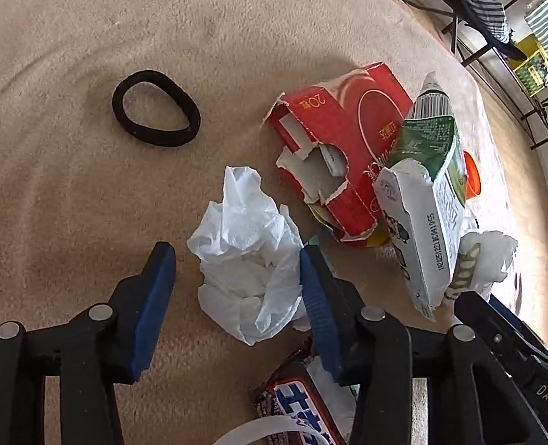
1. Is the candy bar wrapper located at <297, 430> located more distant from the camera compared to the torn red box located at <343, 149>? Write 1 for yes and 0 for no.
0
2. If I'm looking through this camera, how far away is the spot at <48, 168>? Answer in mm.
About 103 mm.
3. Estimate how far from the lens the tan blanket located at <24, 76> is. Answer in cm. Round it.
It's about 10 cm away.
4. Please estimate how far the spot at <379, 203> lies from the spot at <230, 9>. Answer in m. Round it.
~0.15 m
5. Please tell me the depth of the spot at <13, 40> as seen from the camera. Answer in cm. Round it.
Somewhere near 10 cm.
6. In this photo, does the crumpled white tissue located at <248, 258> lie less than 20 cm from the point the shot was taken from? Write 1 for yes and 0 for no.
1
